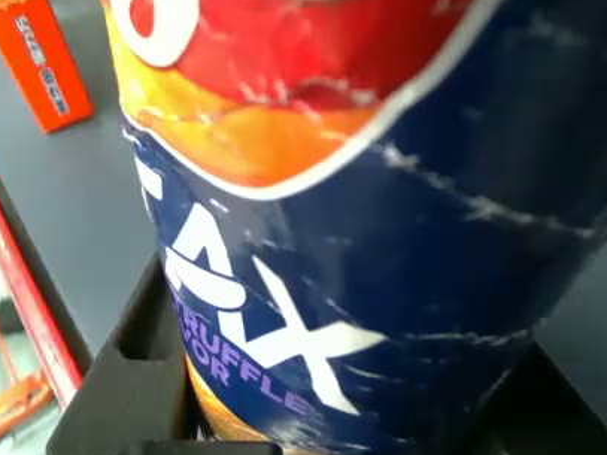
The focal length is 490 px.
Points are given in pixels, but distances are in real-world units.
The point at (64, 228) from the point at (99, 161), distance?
Around 6.7 centimeters
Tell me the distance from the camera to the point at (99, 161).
Around 36.2 centimeters
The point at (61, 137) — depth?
Around 38.1 centimeters
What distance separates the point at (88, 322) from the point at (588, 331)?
Around 27.3 centimeters
